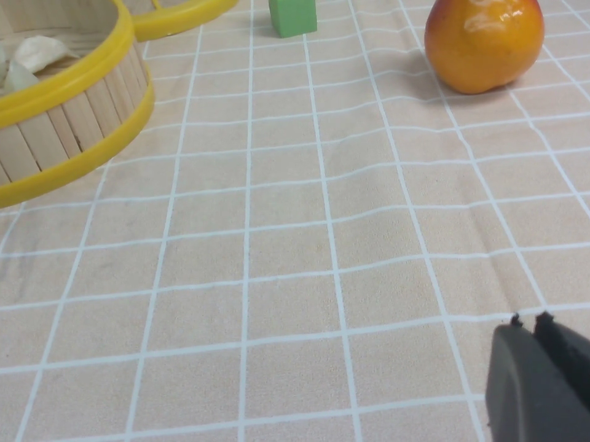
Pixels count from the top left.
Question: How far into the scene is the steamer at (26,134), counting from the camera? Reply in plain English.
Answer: 346 mm or so.

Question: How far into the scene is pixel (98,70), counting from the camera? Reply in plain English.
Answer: 365 mm or so.

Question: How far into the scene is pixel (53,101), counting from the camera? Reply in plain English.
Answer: 345 mm or so.

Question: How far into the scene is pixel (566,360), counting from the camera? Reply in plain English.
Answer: 93 mm or so.

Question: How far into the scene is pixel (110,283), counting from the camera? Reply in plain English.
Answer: 304 mm or so.

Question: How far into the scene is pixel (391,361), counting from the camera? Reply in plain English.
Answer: 249 mm or so.

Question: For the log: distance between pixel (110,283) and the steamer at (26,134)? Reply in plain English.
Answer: They're about 115 mm apart.

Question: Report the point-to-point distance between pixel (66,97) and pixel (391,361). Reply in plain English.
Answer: roughly 252 mm

